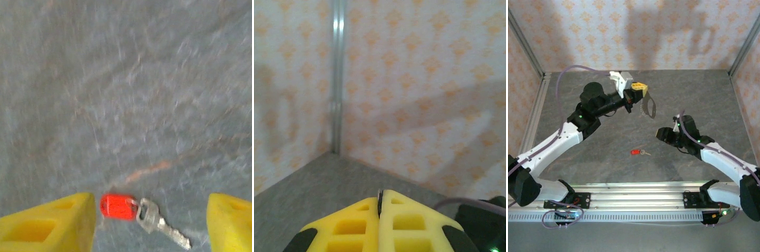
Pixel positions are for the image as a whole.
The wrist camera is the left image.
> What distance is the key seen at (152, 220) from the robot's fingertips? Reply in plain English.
I'd put it at 12.6 centimetres.
